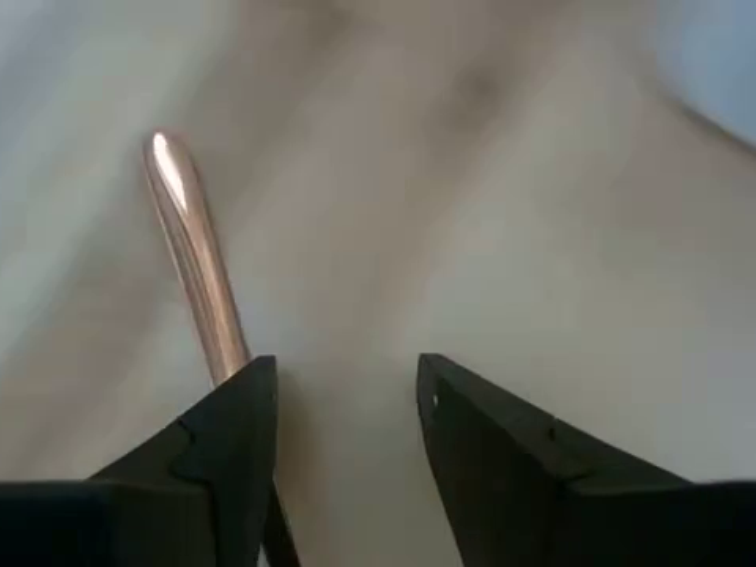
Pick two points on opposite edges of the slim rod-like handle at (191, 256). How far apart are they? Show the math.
Actual size ≈ 1.2 cm
Endpoints: (173, 262), (219, 249)
Size in the image = √((219 − 173)² + (262 − 249)²) = 48 px
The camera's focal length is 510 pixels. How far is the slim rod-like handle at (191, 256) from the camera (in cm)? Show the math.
Distance from the camera = focal length × actual size ÷ size in the image = 510 × 1.2 ÷ 48 = 12.8 cm
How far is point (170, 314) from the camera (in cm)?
12.4
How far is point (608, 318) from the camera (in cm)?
11.7
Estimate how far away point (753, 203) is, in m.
0.121
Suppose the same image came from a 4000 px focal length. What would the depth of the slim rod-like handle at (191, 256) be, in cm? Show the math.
Distance from the camera = focal length × actual size ÷ size in the image = 4000 × 1.2 ÷ 48 = 100.0 cm
